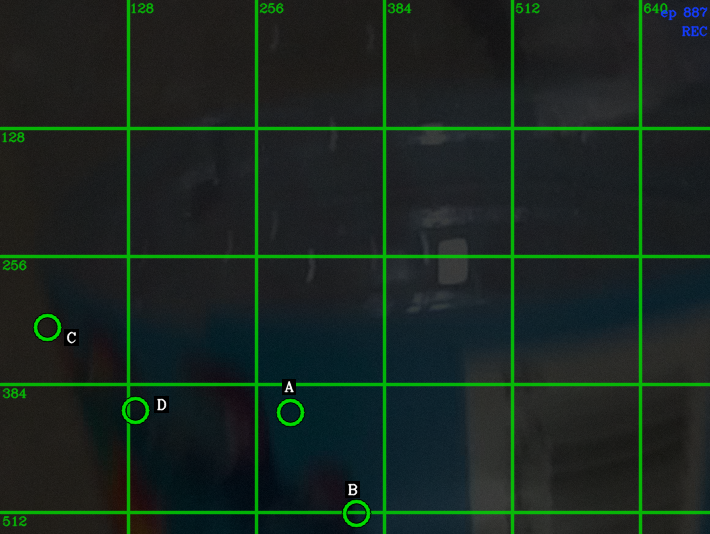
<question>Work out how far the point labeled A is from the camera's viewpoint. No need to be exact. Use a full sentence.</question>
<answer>In this image, the depth of the point labeled A is roughly 6 cm.</answer>
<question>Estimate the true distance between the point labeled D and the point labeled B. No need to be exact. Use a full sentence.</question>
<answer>The 3D distance between the point labeled D and the point labeled B comes to 2 cm.</answer>
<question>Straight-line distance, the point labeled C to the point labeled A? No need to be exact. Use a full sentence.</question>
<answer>From the point labeled C to the point labeled A it is 29 cm.</answer>
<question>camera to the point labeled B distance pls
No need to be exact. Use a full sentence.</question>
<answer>The distance from the camera to the point labeled B is 7 cm.</answer>
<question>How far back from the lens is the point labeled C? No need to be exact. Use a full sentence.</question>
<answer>The point labeled C appears at a camera distance of 33 cm.</answer>
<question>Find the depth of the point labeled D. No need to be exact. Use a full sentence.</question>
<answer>The point labeled D sits 7 cm from the camera.</answer>
